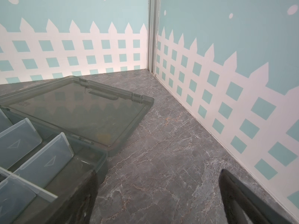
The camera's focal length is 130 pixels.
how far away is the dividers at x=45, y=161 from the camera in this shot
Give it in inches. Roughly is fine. 7 in
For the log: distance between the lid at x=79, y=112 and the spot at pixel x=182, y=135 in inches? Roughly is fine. 10 in
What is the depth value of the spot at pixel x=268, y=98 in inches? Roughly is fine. 8 in
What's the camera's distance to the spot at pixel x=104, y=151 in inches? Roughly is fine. 7 in
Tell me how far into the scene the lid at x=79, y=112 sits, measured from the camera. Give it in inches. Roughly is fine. 12 in
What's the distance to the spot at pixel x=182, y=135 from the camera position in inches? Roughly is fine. 11 in
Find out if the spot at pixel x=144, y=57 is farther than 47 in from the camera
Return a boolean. false
